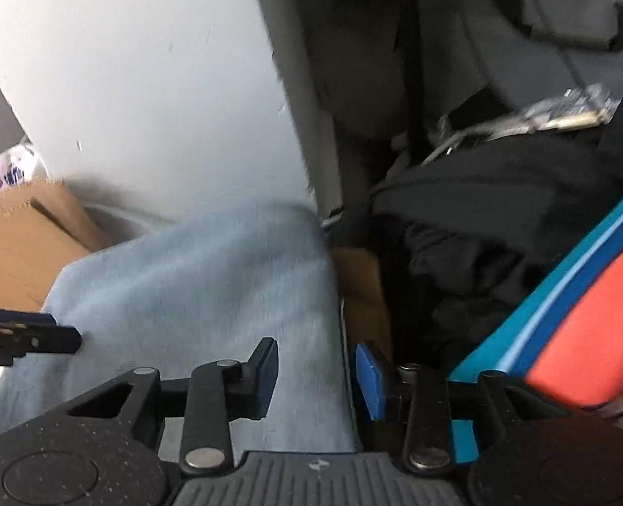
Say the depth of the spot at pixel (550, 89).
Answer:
343 millimetres
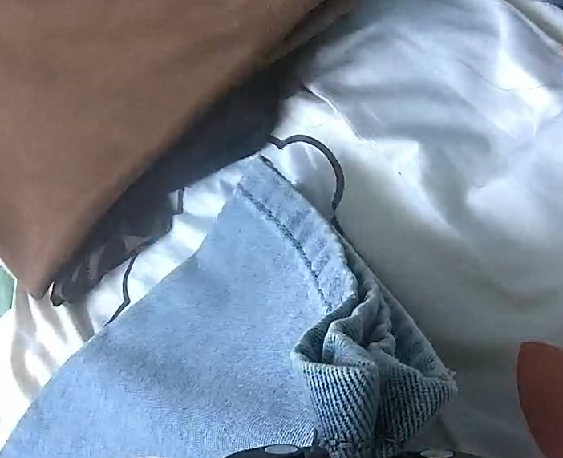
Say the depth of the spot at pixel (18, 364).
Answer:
379 millimetres
